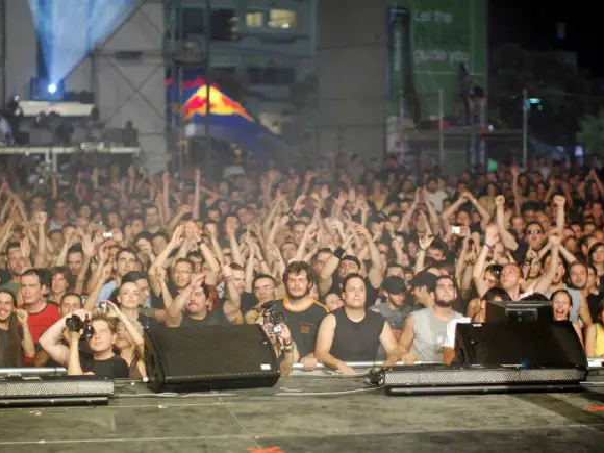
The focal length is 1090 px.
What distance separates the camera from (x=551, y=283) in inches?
299

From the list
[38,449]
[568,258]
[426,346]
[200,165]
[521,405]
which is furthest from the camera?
[200,165]

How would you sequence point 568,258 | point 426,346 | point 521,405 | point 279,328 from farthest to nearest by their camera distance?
point 568,258 > point 426,346 > point 279,328 > point 521,405

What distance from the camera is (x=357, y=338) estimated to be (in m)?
6.30

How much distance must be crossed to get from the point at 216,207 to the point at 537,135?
23818 millimetres

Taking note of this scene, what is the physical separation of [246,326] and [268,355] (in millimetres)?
226

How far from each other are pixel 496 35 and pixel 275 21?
31.1ft

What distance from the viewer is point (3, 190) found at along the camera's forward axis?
10.6 meters

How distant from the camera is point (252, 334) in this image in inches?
197

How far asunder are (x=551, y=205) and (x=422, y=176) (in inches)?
95.4

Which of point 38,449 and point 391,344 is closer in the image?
point 38,449

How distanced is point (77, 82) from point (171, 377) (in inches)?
541

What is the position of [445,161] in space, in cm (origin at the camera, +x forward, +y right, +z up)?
(2335, 306, 138)

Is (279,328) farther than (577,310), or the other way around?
(577,310)

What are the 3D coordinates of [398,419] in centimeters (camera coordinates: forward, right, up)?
(428, 38, -75)

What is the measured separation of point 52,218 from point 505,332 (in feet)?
21.1

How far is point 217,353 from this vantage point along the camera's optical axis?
483 centimetres

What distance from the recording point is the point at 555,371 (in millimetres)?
4829

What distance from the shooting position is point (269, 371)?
482 centimetres

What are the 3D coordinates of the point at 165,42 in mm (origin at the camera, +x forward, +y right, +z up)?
(17477, -2194, 2953)

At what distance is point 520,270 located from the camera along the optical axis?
7.51 metres

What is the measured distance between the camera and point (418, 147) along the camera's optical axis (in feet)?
75.4

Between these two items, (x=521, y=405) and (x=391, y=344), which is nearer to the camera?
(x=521, y=405)
